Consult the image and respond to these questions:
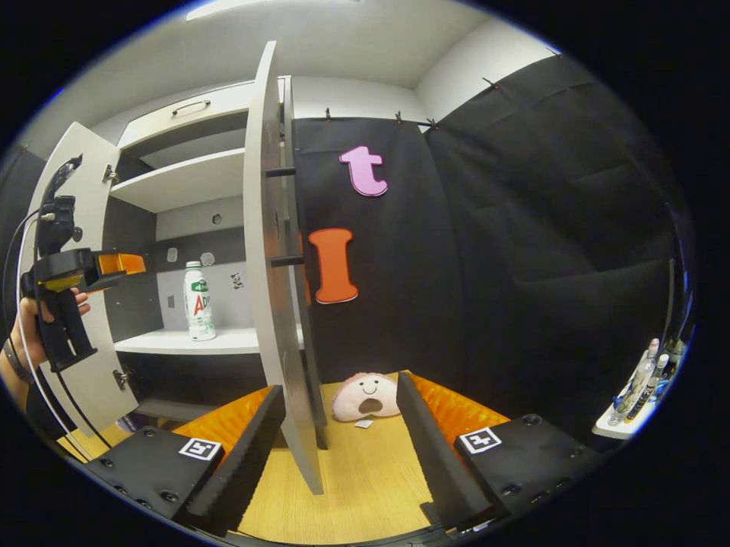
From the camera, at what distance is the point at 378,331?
2.937 ft

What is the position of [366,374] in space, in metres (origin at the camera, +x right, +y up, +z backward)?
(0.011, -0.349, -0.687)

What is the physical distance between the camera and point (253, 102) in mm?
171

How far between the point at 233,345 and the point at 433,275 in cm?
77.0

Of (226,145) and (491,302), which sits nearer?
(226,145)

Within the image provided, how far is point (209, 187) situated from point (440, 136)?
102.7cm

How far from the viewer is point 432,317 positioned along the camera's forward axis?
0.948 m

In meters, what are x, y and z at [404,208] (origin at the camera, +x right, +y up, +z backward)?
(0.161, 0.288, -0.914)

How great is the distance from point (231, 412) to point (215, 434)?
0.023 metres

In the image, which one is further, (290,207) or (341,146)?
(341,146)

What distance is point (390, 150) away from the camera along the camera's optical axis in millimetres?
917

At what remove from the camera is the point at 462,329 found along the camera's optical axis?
3.237ft

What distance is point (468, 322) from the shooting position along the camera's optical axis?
3.196ft

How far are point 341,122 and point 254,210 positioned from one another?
0.999 m

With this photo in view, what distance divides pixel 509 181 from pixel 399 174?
445 millimetres

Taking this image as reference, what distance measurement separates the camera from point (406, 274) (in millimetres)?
913

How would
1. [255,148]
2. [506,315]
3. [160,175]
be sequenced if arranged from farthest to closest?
[506,315] > [160,175] > [255,148]

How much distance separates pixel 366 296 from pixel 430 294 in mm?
266

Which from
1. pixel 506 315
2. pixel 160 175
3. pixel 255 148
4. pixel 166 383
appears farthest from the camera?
pixel 506 315

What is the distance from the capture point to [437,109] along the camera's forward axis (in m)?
1.322

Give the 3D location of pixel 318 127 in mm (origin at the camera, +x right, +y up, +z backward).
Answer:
(-174, 713, -849)

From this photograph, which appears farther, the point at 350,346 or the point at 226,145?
the point at 350,346

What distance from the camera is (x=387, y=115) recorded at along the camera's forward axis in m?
1.181
